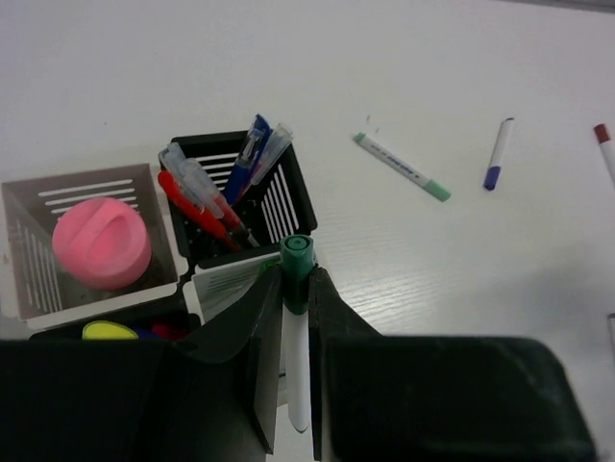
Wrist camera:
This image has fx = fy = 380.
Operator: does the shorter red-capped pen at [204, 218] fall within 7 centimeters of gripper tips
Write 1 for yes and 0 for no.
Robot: 0
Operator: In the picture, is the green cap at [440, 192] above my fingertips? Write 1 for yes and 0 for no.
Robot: 1
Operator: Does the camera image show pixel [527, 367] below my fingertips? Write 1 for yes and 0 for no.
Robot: 1
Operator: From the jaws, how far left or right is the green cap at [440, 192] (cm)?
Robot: 15.1 centimeters right
